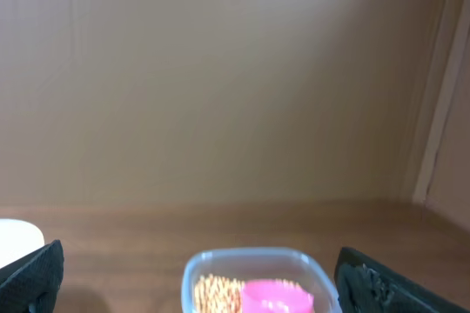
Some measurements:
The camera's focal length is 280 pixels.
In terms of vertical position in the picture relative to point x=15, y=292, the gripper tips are further up.
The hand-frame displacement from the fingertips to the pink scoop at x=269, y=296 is 8cm to the right, 21cm down and 15cm forward.
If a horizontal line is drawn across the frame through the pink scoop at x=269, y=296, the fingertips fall above it.
